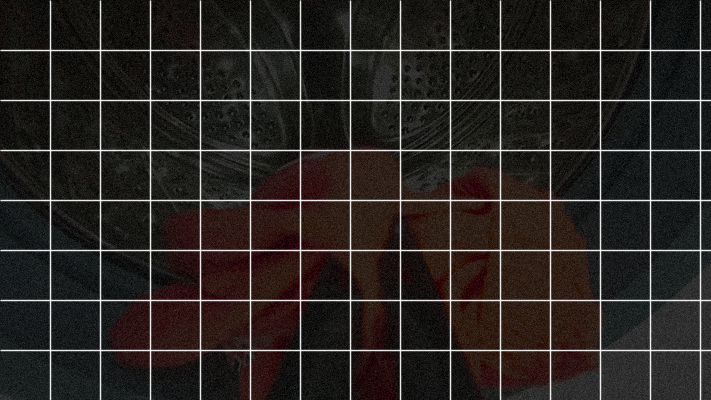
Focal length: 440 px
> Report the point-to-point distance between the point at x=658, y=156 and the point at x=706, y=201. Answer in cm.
2.4
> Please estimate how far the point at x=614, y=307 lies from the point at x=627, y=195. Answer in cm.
4.8
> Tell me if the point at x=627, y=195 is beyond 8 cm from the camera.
yes
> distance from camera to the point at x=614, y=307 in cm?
18.6
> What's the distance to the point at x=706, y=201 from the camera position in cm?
15.7
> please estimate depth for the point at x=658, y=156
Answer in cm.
16.9
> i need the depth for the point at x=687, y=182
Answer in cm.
15.7
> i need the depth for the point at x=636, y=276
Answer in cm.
17.5
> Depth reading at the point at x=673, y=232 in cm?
16.5
